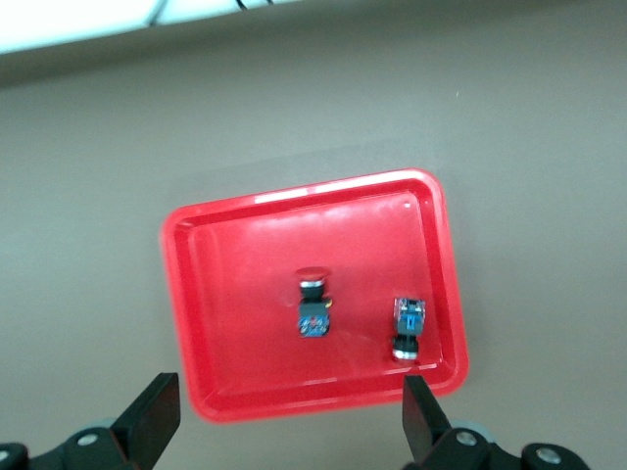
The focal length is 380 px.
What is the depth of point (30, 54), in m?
0.482
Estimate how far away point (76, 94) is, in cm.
48.0
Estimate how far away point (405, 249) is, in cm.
45.7
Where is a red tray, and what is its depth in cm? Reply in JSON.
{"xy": [375, 229], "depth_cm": 45.9}
